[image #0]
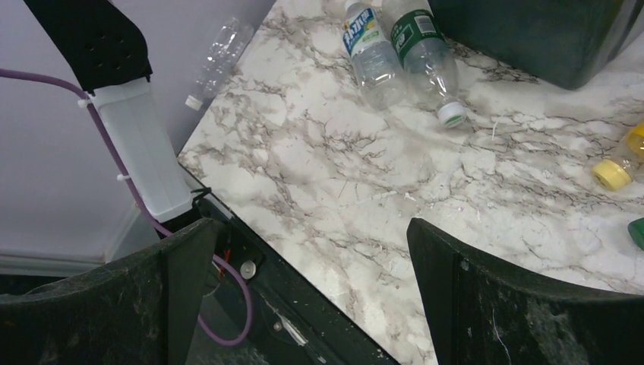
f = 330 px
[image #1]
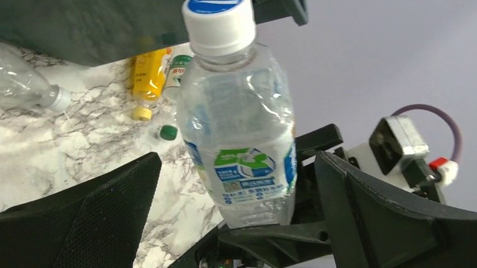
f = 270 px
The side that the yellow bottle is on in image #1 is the left.
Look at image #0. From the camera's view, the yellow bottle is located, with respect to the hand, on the right.
